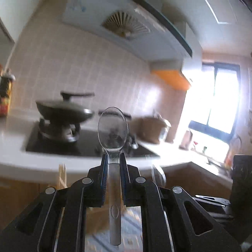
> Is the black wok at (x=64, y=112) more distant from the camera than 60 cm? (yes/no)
no
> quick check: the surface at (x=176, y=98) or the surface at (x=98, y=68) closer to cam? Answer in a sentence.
Between the surface at (x=176, y=98) and the surface at (x=98, y=68), the lens is nearest to the surface at (x=98, y=68).
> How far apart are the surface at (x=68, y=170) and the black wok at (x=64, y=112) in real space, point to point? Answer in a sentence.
Measured in 3D, the distance from the surface at (x=68, y=170) to the black wok at (x=64, y=112) is 23.6 cm.
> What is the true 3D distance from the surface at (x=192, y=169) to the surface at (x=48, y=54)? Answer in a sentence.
The Euclidean distance from the surface at (x=192, y=169) to the surface at (x=48, y=54) measures 142.1 cm.
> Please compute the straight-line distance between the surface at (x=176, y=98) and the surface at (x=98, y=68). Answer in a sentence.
The Euclidean distance from the surface at (x=176, y=98) to the surface at (x=98, y=68) measures 107.4 cm.
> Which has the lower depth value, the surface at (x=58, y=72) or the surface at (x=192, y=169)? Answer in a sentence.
Looking at the surface at (x=58, y=72) and the surface at (x=192, y=169), what sits nearer the lens is the surface at (x=58, y=72).
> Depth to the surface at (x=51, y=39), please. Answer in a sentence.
Seen from the camera, the surface at (x=51, y=39) lies at a depth of 55.6 cm.
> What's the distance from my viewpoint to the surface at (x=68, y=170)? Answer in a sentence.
The camera sees the surface at (x=68, y=170) at a depth of 30.5 cm.
